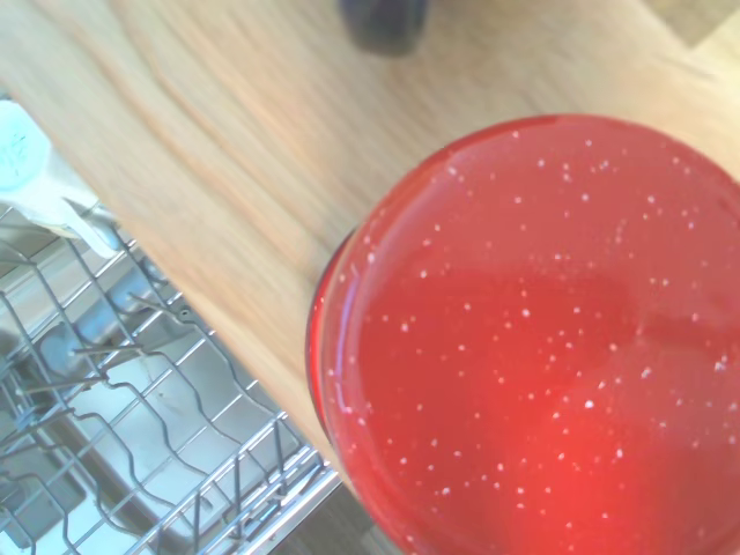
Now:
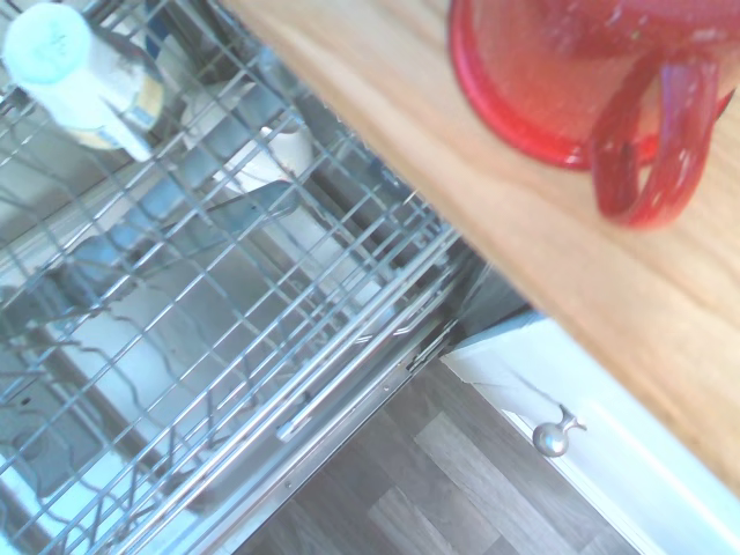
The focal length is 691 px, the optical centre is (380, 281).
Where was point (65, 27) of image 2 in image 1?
[24, 129]
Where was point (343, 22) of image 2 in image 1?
[258, 289]
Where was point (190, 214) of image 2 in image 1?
[159, 311]
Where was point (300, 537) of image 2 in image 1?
out of view
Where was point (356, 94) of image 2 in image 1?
[268, 371]
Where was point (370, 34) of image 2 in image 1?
[287, 304]
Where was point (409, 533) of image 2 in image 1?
out of view
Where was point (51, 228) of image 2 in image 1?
[42, 265]
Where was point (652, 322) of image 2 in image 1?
out of view
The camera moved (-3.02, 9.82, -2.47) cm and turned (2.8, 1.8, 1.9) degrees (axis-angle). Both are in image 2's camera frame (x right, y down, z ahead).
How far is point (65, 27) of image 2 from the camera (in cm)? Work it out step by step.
Match in image 1: (24, 129)
Lens distortion: small
With the camera's turn undone = (24, 129) rotated by (-2.8, -1.8, -1.9) degrees = (-5, 174)
Disparity in y = 174 - 27 = 147 px
Pixels from centre = 174 - 281 = -107 px
Depth = (focal length * move down - pixels from centre * move ahead) / disparity = (691 * 9.82 - (-107) * (-2.47)) / 147 = (6785.62 - 264.29) / 147 = 6521.33 / 147 = 44.4 cm
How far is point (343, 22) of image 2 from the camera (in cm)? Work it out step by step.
Match in image 1: (258, 289)
Lens distortion: small
With the camera's turn undone = (258, 289) rotated by (-2.8, -1.8, -1.9) degrees = (236, 327)
Disparity in y = 327 - 22 = 305 px
Pixels from centre = 327 - 281 = 46 px
Depth = (focal length * move down - pixels from centre * move ahead) / disparity = (691 * 9.82 - 46 * (-2.47)) / 305 = (6785.62 - (-113.62)) / 305 = 6899.24 / 305 = 22.6 cm
